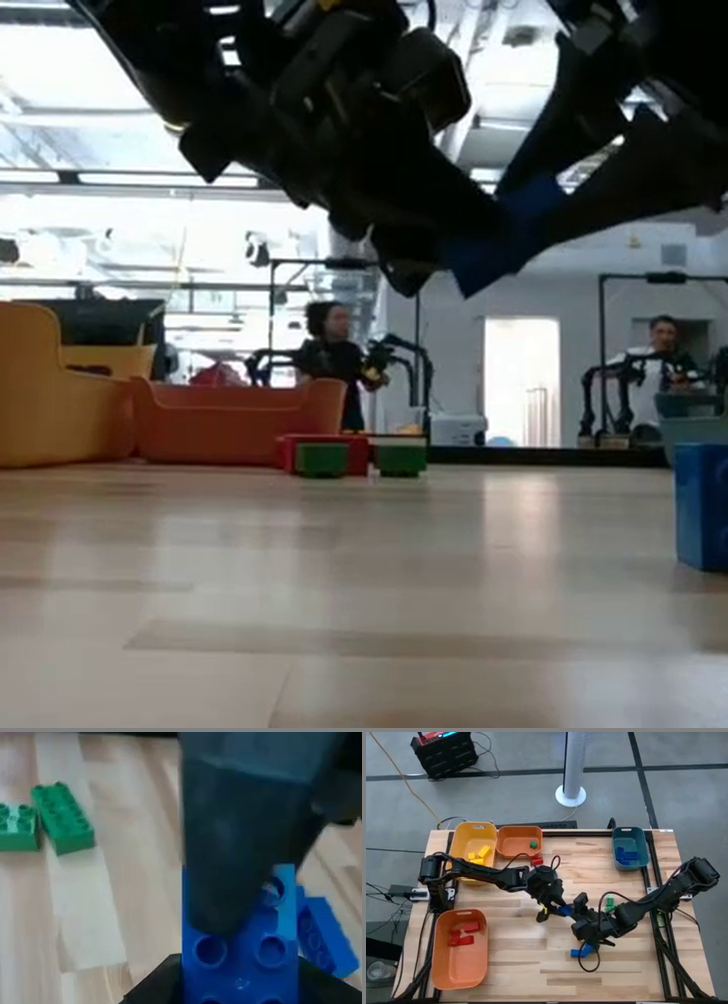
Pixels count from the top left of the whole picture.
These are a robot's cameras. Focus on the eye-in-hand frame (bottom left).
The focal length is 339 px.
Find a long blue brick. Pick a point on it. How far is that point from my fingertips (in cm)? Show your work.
Where the fingertips would meet: pixel (236, 969), depth ~ 11.0 cm
Long blue brick: pixel (242, 1001), depth ~ 8.7 cm
Forward = object depth - fingertip depth = 8.7 - 11.0 = -2.3 cm
Right of the fingertips ~ -0.1 cm
Down from the fingertips ~ 0.4 cm
Distance = sqrt(forward**2 + right**2 + down**2) = sqrt((-2.3)**2 + (-0.1)**2 + 0.4**2) = 2.3 cm
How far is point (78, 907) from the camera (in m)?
0.24
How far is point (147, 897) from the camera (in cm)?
26.0
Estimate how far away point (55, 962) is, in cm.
21.3
